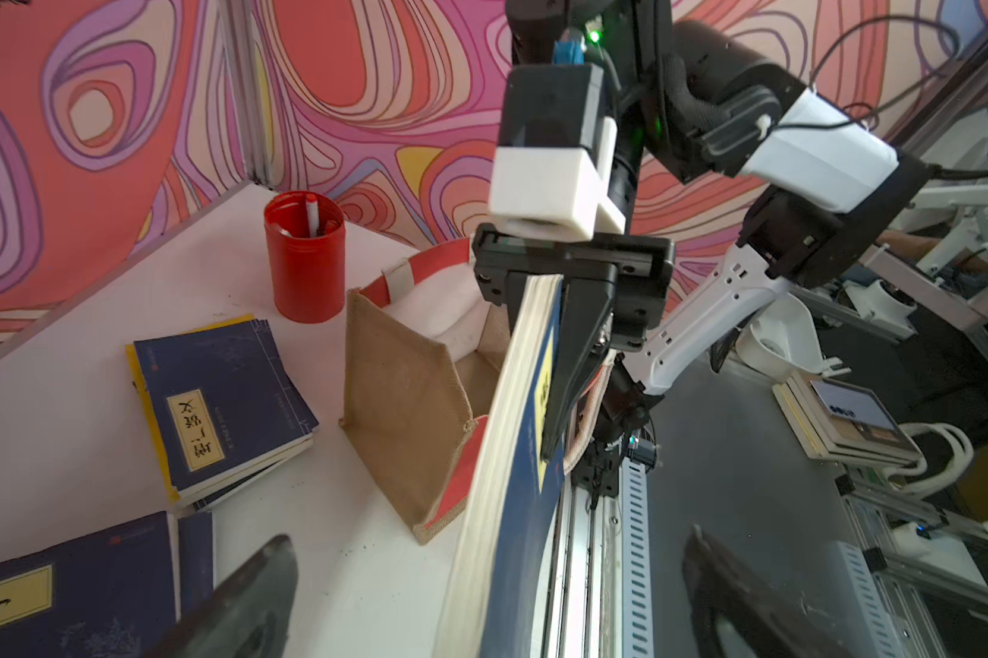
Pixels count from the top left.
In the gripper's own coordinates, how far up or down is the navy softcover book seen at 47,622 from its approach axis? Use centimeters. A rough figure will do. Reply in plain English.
The TCP, moving up or down in the gripper's own frame to center on the navy softcover book seen at 47,622, needs to go 24 centimeters down.
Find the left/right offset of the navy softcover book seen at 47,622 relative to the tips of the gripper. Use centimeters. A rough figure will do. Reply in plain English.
The left/right displacement of the navy softcover book seen at 47,622 relative to the tool tip is 35 centimeters to the left.
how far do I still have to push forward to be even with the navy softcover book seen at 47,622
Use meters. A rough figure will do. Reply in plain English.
Counting only the direction the gripper points, the navy softcover book seen at 47,622 is ahead of the jaw tips by 0.12 meters.
